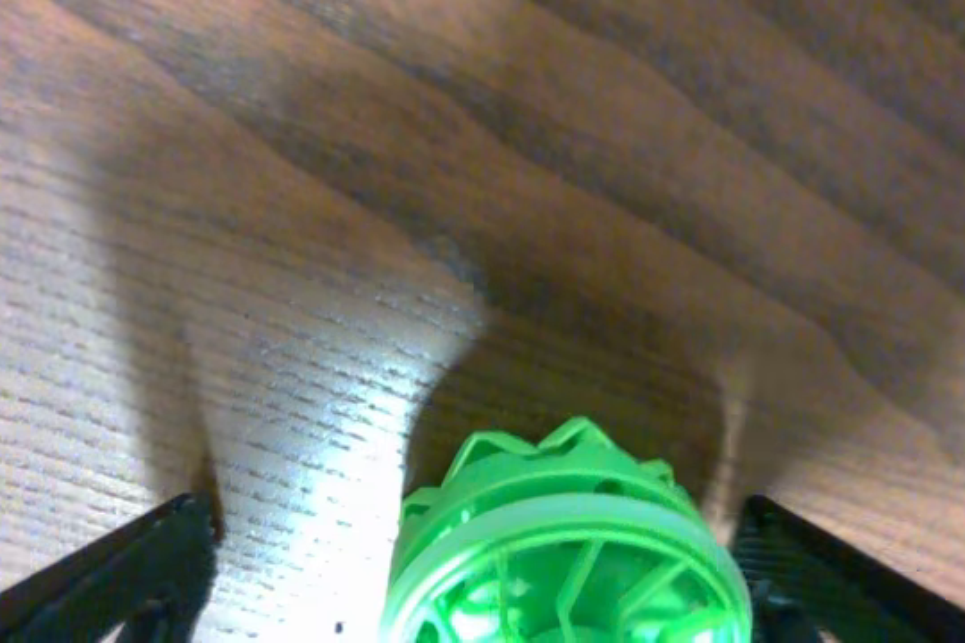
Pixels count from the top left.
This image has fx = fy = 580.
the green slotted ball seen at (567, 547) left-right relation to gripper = Right
